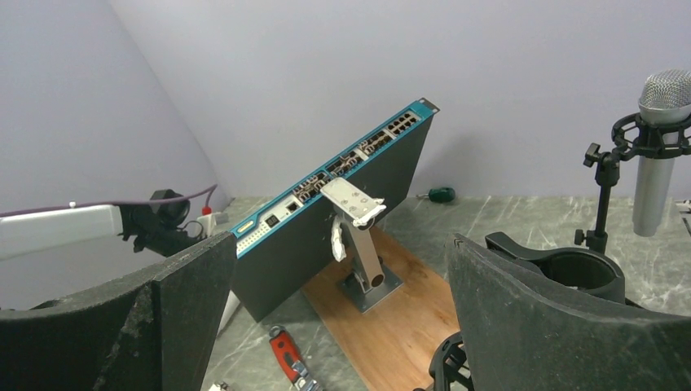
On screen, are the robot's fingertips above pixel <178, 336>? Yes.
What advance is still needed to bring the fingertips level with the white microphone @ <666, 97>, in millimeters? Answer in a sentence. The gripper's remaining advance to be level with the white microphone @ <666, 97> is 241 mm.
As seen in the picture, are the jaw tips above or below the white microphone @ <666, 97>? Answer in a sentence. The jaw tips appear below the white microphone @ <666, 97> in the picture.
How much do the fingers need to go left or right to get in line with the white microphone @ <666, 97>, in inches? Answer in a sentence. Compared with the fingertips, the white microphone @ <666, 97> sits off to the side by 13.5 in to the right.
